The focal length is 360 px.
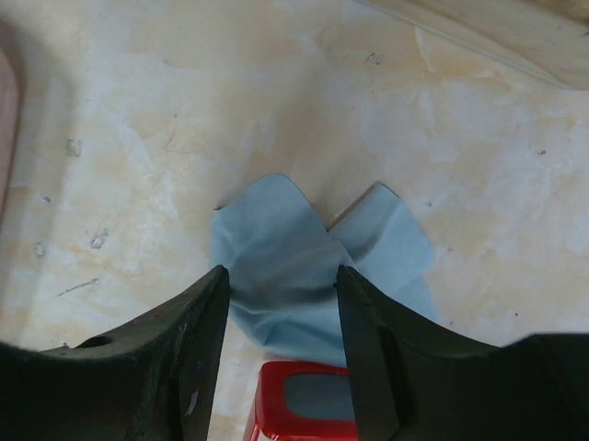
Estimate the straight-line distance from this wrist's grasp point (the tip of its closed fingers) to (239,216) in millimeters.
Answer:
30

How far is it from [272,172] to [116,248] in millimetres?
74

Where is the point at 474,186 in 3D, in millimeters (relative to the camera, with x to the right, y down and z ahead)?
(80, -17, 160)

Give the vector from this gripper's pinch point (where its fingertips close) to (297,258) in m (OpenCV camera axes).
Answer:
(0.005, -0.005, 0.005)

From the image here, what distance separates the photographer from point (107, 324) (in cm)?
16.4

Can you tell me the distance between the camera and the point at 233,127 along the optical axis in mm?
142

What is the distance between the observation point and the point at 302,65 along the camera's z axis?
0.137 meters

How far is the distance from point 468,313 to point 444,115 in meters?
0.100

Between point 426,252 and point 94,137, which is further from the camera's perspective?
point 426,252

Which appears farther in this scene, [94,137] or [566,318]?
[566,318]

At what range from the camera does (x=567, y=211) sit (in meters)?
0.169

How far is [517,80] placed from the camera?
0.147 m

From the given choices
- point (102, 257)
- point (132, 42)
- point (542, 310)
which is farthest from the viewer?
point (542, 310)

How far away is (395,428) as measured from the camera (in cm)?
7.2

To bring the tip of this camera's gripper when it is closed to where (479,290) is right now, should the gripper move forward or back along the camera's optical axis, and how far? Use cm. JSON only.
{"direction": "forward", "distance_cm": 2.9}

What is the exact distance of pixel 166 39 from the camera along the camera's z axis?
130 mm

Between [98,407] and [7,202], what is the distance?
5.15 inches

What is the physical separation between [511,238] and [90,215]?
0.621ft

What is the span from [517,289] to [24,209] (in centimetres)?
22.8

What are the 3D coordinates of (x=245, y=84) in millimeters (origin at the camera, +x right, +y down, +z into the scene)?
(-19, -53, 138)

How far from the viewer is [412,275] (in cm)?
16.7

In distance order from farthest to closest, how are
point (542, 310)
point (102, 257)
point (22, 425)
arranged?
point (542, 310) > point (102, 257) > point (22, 425)

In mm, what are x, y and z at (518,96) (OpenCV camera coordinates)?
(94, -53, 149)

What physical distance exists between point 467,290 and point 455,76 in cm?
10.1

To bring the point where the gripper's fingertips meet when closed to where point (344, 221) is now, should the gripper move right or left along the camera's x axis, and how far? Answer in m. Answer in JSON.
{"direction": "right", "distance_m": 0.025}

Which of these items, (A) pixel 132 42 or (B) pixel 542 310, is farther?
(B) pixel 542 310

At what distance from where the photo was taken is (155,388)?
0.210 feet
